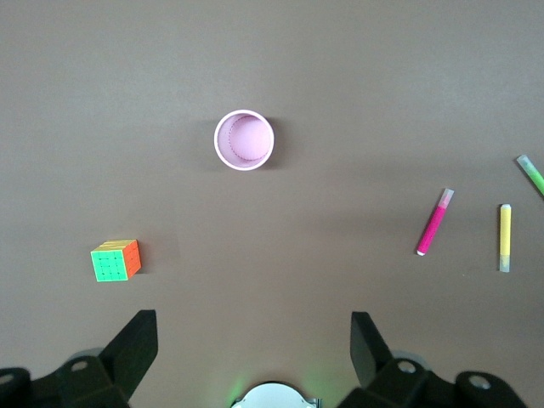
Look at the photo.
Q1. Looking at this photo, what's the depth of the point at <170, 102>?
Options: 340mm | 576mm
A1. 576mm

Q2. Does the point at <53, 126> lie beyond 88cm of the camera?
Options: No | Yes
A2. No

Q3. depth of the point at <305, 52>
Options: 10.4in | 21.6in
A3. 21.6in

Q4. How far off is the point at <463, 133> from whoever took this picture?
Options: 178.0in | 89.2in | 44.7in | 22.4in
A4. 22.4in

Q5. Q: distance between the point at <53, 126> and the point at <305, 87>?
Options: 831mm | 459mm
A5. 459mm

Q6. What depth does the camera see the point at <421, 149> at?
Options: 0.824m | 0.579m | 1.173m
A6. 0.579m

